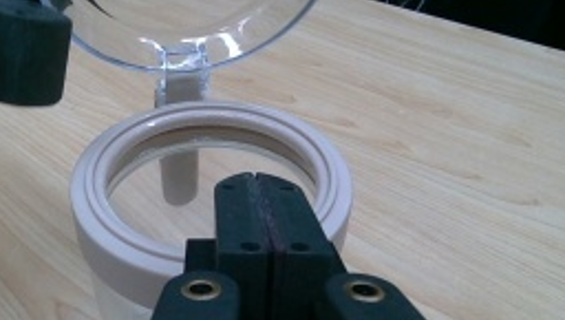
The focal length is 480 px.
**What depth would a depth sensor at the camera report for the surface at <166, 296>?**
~70 mm.

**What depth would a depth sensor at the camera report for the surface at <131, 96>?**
~347 mm.

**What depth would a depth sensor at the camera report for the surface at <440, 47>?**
~454 mm.

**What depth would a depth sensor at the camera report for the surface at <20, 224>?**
~232 mm.

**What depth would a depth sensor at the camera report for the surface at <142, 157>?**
~154 mm.

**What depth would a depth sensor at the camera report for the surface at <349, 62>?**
~416 mm.

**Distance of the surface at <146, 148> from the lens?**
~154 mm.

